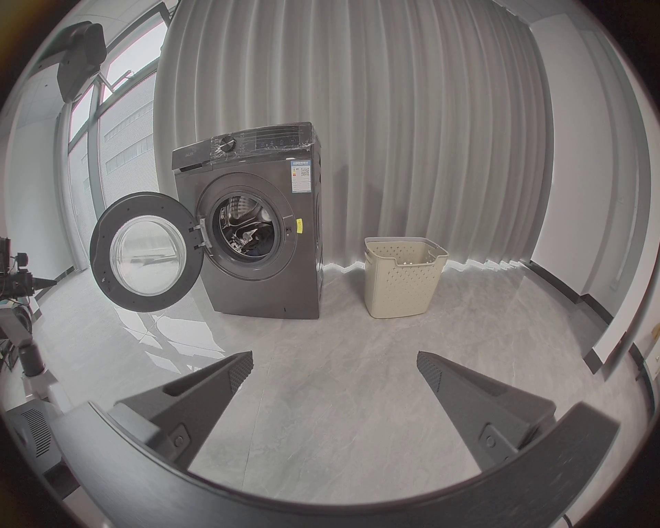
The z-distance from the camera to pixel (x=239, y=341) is 29 in.
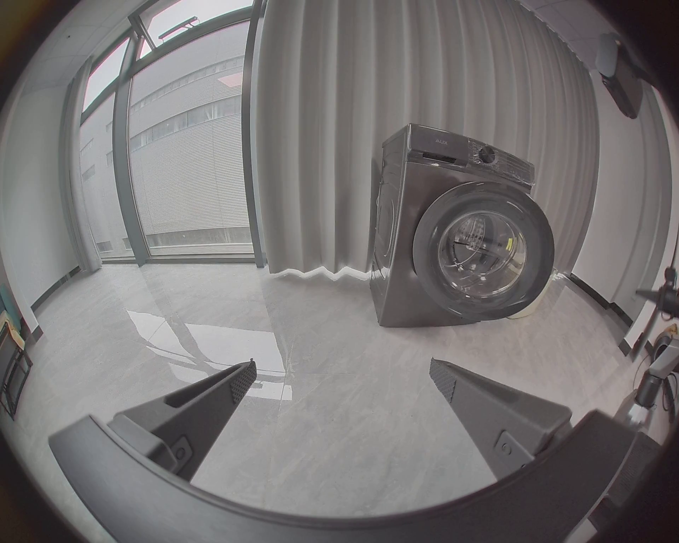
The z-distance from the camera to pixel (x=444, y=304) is 25 in.
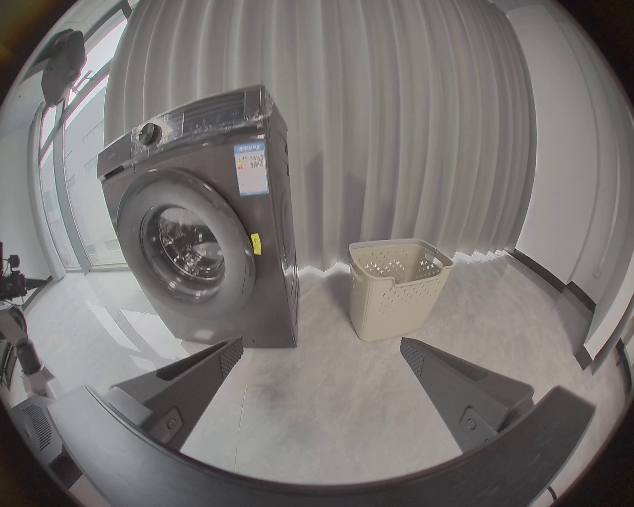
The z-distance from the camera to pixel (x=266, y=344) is 24 in.
